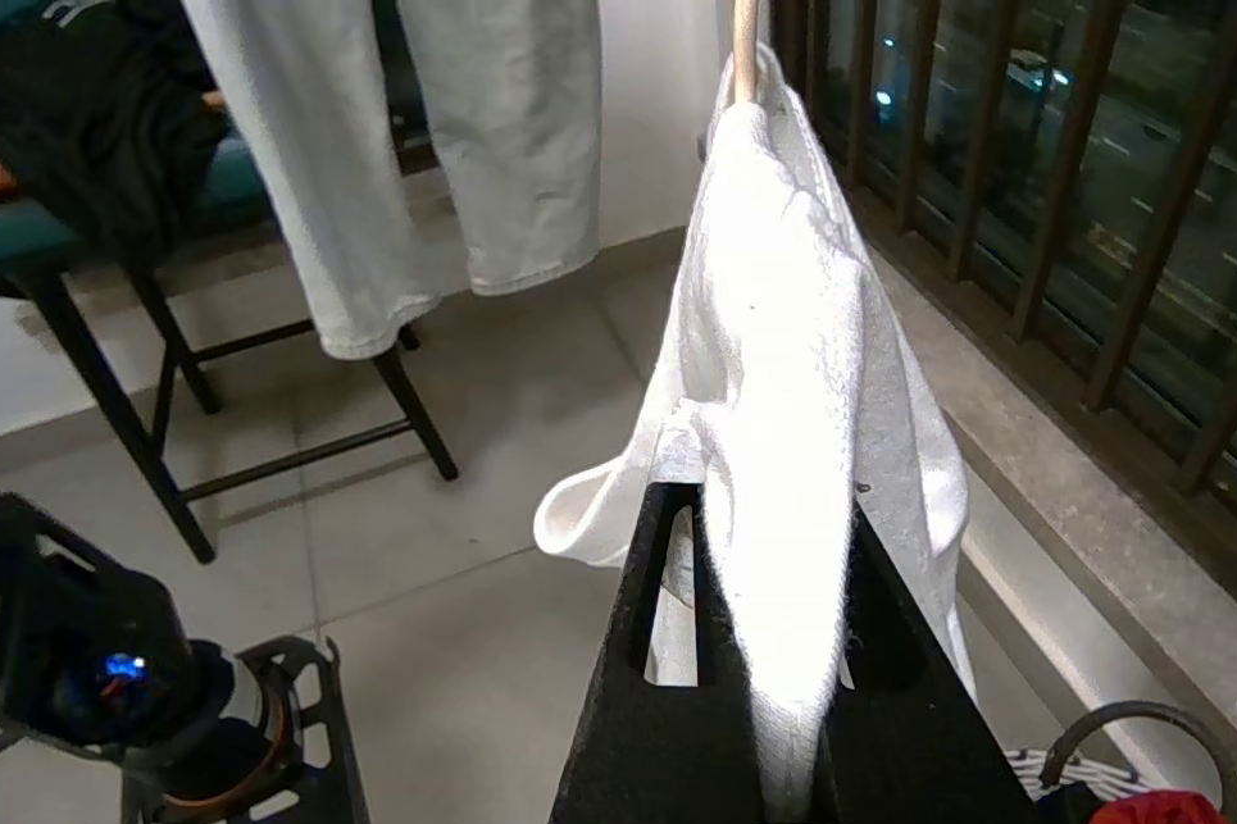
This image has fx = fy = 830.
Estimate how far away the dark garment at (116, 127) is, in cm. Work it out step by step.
Actual size ≈ 21.4 cm
Opposite edges: (9, 172), (200, 92)
Apparent size = √((200 - 9)² + (172 - 92)²) = 207 px
Distance = focal length · actual size / apparent size = 830 · 21.4 / 207 = 85.8 cm
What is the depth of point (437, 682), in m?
1.029
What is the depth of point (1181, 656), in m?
0.696
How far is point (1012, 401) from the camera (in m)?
0.932
